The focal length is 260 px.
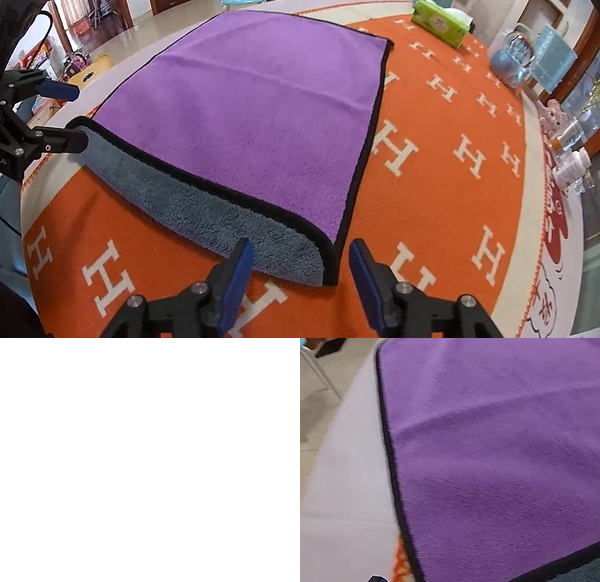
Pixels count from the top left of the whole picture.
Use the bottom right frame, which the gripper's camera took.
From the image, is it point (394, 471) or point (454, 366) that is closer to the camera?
point (394, 471)

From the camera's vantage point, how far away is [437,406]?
0.208 metres

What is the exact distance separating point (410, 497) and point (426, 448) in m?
0.039

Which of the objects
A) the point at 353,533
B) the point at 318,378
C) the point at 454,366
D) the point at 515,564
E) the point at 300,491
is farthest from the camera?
the point at 318,378

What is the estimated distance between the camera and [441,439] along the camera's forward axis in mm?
189

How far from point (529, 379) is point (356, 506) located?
0.587ft

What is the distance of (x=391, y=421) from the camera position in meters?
0.206

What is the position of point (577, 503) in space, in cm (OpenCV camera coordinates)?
(8.3, 2.7, 15.1)

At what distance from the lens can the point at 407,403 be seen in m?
0.216

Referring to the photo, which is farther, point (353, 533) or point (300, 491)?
point (300, 491)

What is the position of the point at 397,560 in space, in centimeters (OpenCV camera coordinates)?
(-3.4, 6.1, 15.0)

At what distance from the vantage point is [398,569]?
0.146 metres

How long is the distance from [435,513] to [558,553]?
3.14 inches

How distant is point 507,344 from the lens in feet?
0.830

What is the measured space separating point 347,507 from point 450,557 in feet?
0.281

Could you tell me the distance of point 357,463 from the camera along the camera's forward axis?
0.194 meters

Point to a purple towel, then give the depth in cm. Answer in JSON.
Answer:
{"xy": [526, 442], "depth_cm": 18.0}

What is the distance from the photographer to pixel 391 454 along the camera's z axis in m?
0.189
